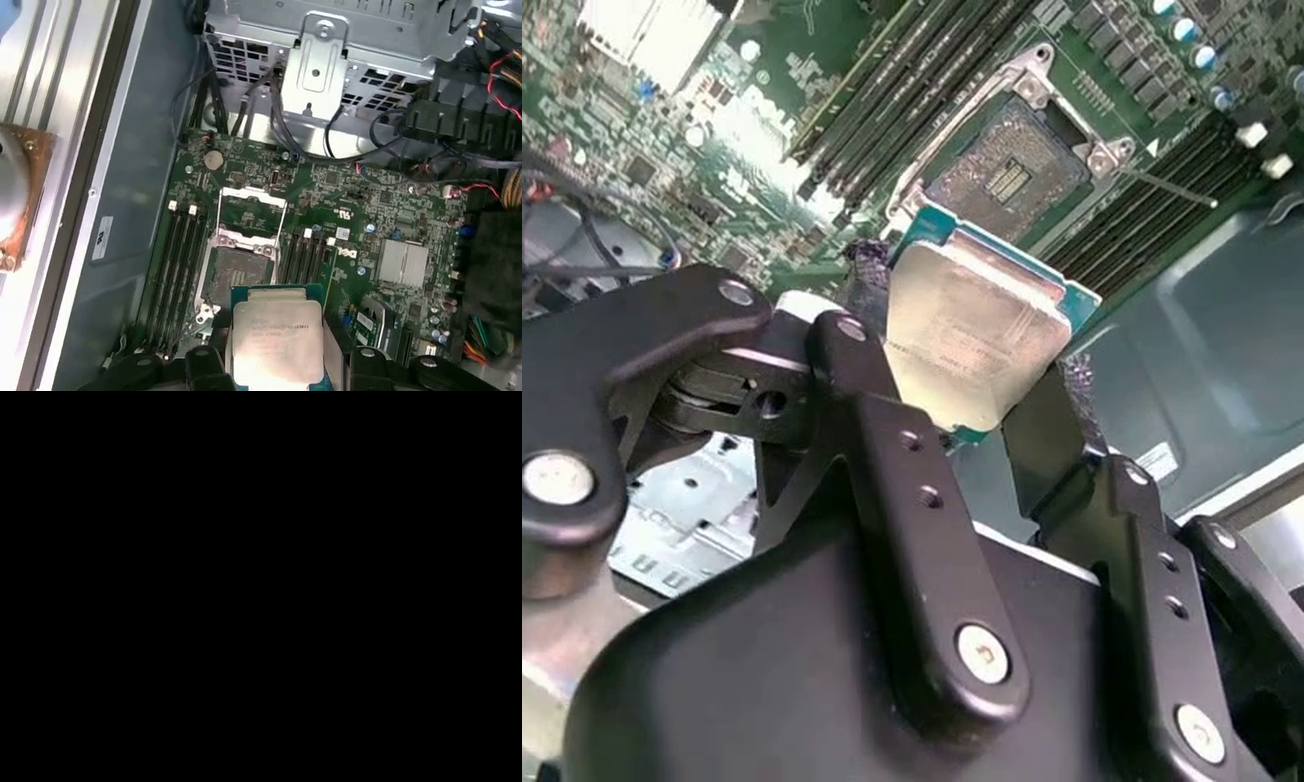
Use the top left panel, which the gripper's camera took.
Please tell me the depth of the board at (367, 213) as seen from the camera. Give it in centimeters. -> 33.2 cm
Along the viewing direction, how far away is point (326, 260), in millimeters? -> 310 mm
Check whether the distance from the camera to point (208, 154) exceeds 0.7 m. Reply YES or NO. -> NO
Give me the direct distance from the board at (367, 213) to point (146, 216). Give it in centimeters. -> 21.7 cm
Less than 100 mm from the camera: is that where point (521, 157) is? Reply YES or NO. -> NO
